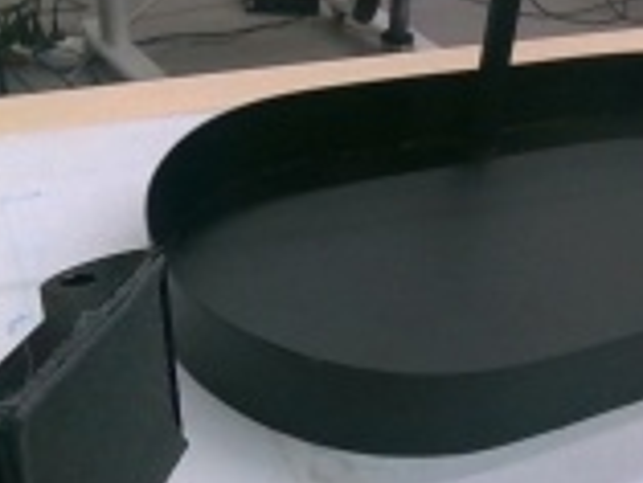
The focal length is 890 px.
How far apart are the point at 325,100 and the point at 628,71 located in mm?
142

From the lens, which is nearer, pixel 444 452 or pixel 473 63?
pixel 444 452

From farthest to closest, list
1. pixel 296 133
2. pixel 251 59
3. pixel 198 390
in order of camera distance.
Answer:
1. pixel 251 59
2. pixel 296 133
3. pixel 198 390

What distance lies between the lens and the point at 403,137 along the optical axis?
35.8cm

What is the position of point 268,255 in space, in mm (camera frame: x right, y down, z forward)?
(-17, 5, 302)

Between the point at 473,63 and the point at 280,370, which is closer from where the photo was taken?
the point at 280,370

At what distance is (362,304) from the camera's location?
11.12 inches

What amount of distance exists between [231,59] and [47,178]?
5.617 feet

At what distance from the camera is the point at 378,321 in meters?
0.276

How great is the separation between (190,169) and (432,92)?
0.106m

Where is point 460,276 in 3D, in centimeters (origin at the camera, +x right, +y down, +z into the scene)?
(4.8, 1.2, 29.9)

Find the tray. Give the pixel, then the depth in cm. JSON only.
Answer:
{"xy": [526, 264], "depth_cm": 30.6}

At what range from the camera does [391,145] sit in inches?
14.08

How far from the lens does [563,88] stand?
37.8cm

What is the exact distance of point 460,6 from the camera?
2406 millimetres

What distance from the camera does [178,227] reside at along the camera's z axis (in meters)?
0.299

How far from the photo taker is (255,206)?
0.324 m

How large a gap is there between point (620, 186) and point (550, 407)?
0.152m
